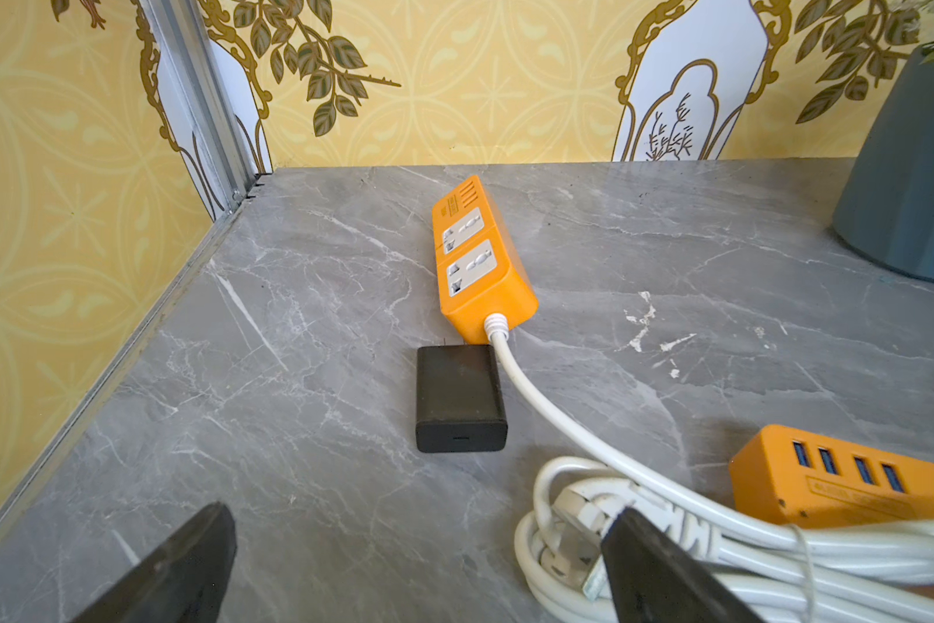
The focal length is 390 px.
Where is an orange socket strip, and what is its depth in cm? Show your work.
Pixel: (481, 257)
Edges: (438, 277), (513, 245)
Apparent span = √((513 − 438)² + (277 − 245)²) = 82 px
Real span ≈ 5.3 cm
Depth = focal length × real span / apparent span = 390 × 5.3 / 82 = 25.2 cm
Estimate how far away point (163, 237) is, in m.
0.399
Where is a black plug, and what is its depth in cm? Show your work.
Pixel: (457, 400)
Edges: (415, 399), (502, 397)
Apparent span = √((502 − 415)² + (399 − 397)²) = 87 px
Real span ≈ 4.6 cm
Depth = focal length × real span / apparent span = 390 × 4.6 / 87 = 20.6 cm
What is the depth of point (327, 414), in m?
0.238
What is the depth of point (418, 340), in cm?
27.5
